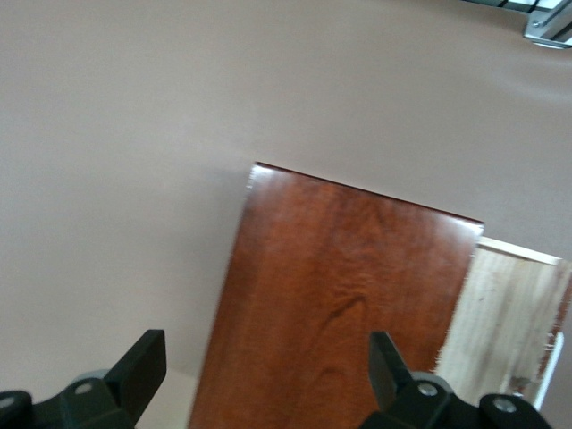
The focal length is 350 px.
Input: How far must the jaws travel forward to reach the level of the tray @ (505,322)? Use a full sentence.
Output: Projected onto the approach axis, the distance from the fingertips to the tray @ (505,322) comes to 256 millimetres.
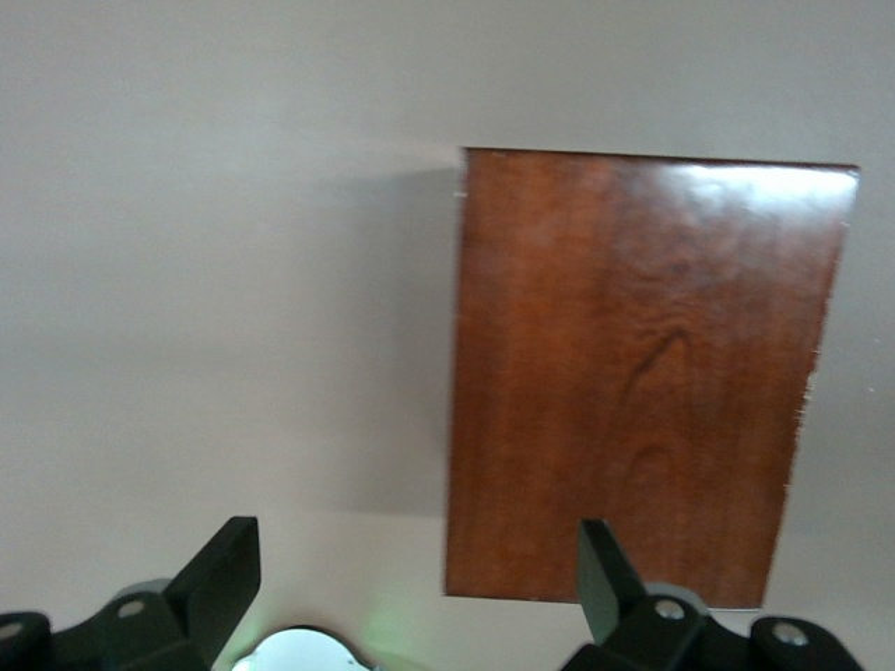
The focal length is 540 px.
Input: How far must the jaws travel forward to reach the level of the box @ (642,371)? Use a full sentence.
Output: Projected onto the approach axis, the distance from the fingertips to the box @ (642,371) comes to 223 millimetres.
